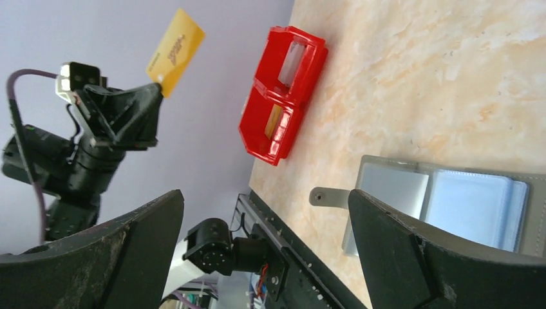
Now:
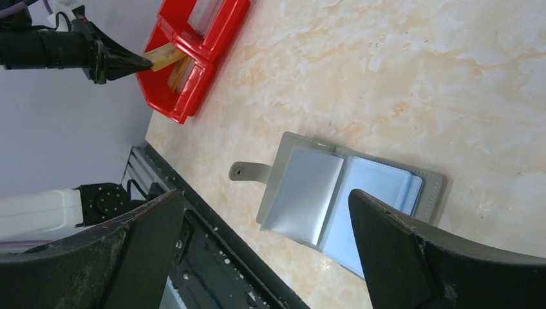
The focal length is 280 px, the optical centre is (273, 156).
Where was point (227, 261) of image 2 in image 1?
[320, 297]
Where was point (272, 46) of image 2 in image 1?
[349, 81]
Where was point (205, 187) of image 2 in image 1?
[297, 222]
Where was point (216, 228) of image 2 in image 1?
[309, 265]
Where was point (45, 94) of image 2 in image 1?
[176, 154]
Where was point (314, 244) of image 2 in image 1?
hidden
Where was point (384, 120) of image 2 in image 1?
[471, 126]
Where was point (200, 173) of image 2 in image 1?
[293, 210]
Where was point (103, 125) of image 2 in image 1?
[216, 176]
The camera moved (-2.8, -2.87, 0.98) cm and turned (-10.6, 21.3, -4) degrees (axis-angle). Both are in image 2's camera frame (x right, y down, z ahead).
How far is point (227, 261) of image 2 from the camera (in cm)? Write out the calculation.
Same point in image 1: (320, 297)
Lens distortion: small
With the camera's turn undone = (320, 297) rotated by (10.6, -21.3, 4) degrees = (207, 237)
Shift in y = 237 - 261 = -24 px
Pixels from centre = 237 - 156 = 81 px
Depth = (focal length · move down - pixels from centre · move ahead) / shift = (280 · (-2.87) - 81 · 0.98) / (-24) = (-803.6 - 79.38) / (-24) = -882.98 / (-24) = 36.8 cm
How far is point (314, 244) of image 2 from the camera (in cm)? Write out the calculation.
Same point in image 1: hidden, so can't triangulate
Depth ≈ 27.2 cm
